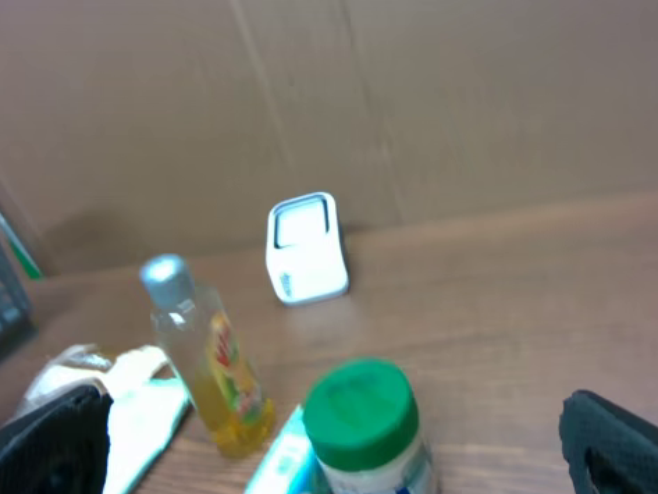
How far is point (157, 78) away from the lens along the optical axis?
2.212 ft

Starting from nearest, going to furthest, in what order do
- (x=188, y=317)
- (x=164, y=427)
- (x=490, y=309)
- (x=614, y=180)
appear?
1. (x=188, y=317)
2. (x=164, y=427)
3. (x=490, y=309)
4. (x=614, y=180)

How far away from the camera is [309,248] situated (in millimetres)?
527

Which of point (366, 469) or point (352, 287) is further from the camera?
point (352, 287)

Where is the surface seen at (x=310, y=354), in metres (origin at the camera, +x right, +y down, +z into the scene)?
(-0.017, 0.107, 0.450)

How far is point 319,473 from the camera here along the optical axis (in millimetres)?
280

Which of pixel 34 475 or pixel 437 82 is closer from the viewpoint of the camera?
pixel 34 475

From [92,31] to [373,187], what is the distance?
47.4cm

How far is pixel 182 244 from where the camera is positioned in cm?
82.4

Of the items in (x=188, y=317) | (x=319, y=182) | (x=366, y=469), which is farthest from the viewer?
(x=319, y=182)

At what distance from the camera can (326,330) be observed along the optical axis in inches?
18.86

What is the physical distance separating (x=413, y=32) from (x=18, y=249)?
2.967ft

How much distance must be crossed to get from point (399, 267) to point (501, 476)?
0.30 m

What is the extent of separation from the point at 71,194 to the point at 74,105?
180 millimetres

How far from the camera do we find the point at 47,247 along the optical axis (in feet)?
3.06

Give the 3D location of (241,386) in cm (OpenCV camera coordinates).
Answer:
(-6.7, 10.7, 34.8)

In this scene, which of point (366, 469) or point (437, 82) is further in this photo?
point (437, 82)

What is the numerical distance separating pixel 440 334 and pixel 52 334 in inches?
23.42

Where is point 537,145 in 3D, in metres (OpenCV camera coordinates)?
(0.261, -0.127, 0.550)

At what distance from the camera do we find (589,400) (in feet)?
0.28

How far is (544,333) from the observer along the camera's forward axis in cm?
37.4

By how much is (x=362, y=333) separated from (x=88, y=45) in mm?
601

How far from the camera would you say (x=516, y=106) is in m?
0.54
